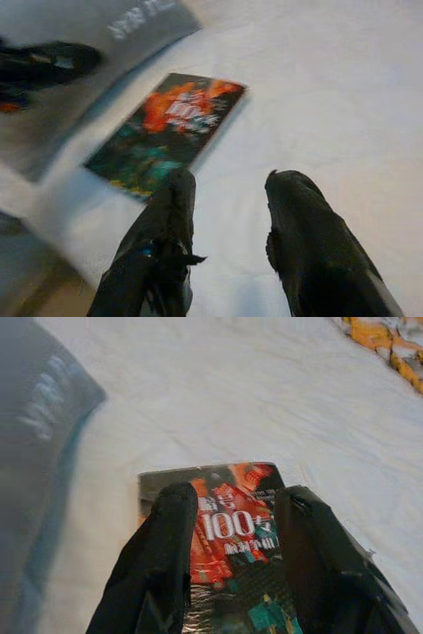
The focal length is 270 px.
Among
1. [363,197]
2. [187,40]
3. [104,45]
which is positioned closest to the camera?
[363,197]

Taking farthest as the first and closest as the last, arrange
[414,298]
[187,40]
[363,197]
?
[187,40] → [363,197] → [414,298]

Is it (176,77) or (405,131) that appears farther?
(176,77)

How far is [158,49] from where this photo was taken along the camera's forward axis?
19.14 inches

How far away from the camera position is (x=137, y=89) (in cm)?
44.0

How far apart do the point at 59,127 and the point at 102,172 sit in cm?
11.1

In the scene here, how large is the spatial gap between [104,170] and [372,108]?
335 millimetres

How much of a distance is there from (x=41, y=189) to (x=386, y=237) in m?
0.428

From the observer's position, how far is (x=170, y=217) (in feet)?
0.239

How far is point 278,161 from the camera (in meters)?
0.302

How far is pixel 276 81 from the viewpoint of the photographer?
14.96 inches

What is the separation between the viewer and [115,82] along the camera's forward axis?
1.464 ft

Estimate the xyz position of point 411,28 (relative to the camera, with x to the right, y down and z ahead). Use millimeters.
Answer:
(292, -188, 384)

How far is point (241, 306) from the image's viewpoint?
23.8 centimetres

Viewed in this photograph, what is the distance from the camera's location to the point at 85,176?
366 millimetres

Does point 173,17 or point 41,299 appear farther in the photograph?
point 41,299

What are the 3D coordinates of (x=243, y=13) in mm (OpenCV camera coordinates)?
(68, -283, 518)

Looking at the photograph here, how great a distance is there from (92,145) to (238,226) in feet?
0.815

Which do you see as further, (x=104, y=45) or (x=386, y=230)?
(x=104, y=45)

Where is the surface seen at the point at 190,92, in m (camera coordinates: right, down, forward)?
(-0.026, -0.093, 0.379)

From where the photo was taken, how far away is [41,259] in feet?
2.808

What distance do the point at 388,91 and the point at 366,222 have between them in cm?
17.9

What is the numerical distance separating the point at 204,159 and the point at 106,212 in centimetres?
13.9
